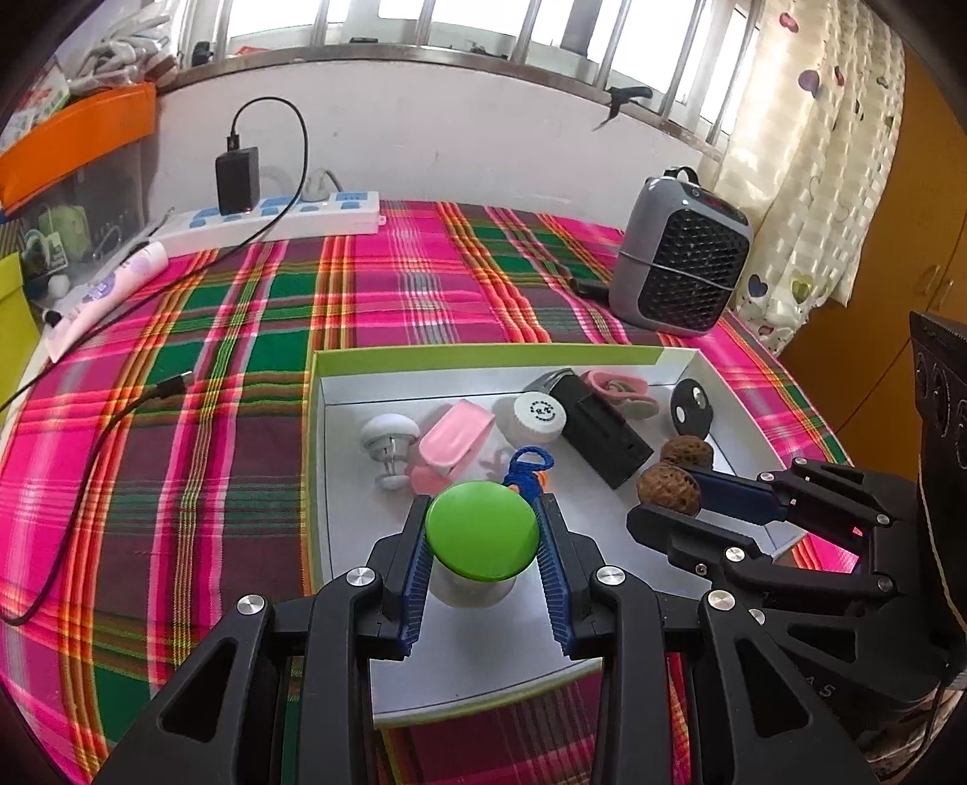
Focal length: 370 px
Operator: From the viewpoint of someone standing in front of the camera but facing away from the lens, on which side, right or left, does the walnut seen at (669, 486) sit relative to the green lid?
Options: right | left
Robot: right
Operator: Is it accurate to tell a viewer of this photo that the green lid sits on the left side of the walnut?
Options: yes | no
Robot: yes
